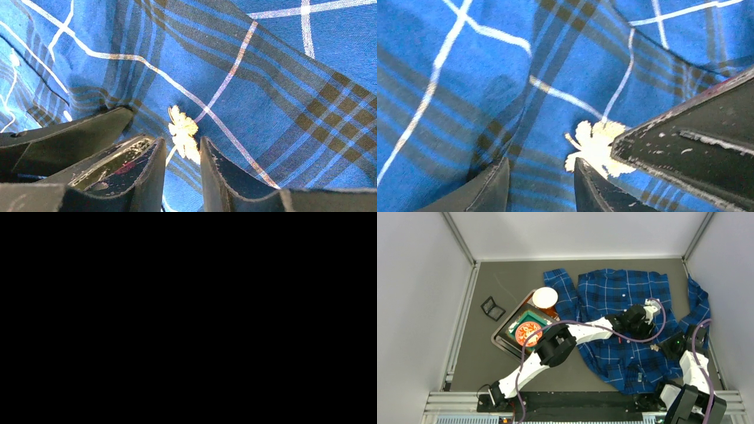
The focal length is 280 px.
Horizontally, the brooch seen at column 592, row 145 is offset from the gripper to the right.
